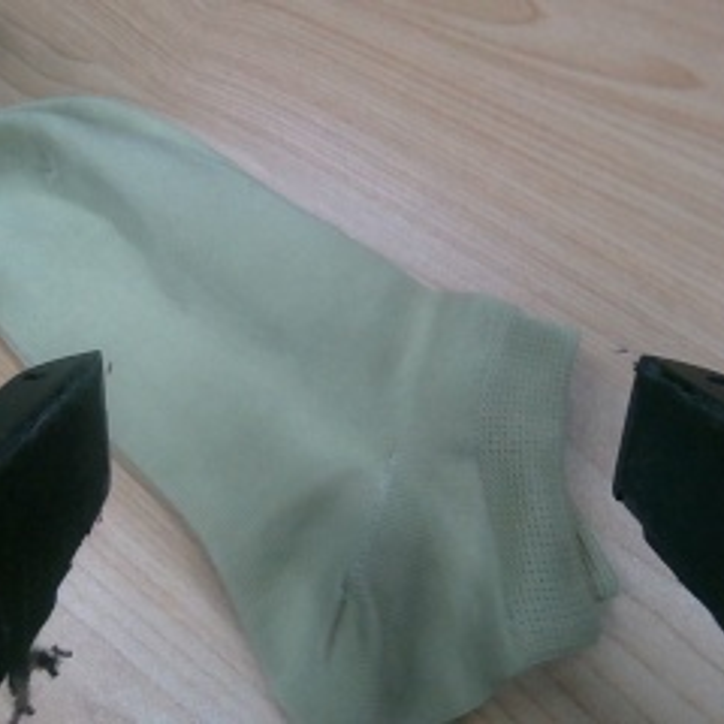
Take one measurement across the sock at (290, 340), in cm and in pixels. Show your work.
Physical size ≈ 17.9 cm
Edge pixels: (110, 99), (533, 665)
Apparent size = √((533 − 110)² + (665 − 99)²) = 707 px
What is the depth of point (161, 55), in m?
0.212
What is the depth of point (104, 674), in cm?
14.3
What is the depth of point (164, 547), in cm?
15.2
